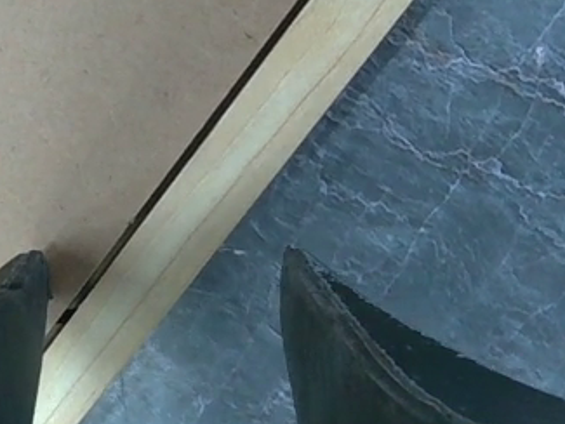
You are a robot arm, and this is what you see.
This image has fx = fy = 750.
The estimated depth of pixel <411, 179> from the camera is 16.2 centimetres.
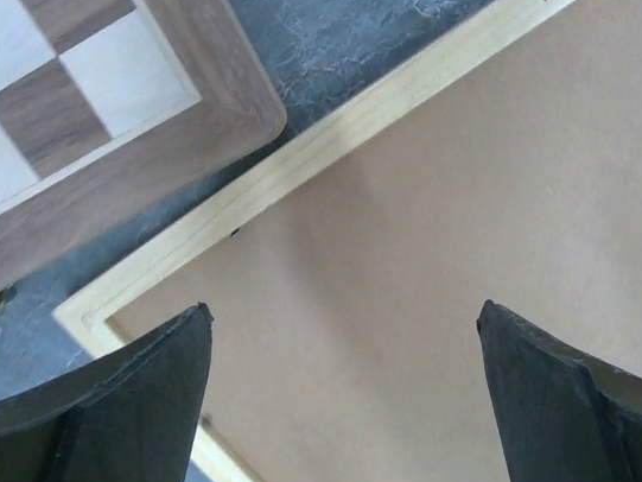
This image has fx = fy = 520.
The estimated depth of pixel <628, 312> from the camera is 21.8 centimetres.
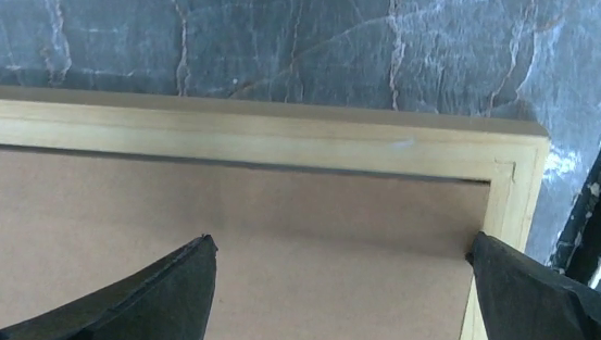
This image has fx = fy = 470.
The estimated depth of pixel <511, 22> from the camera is 13.1 centimetres.
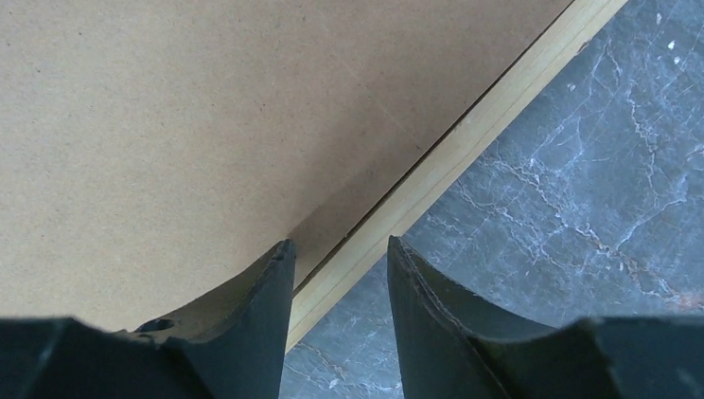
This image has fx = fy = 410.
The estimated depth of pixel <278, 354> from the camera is 11.2 centimetres.
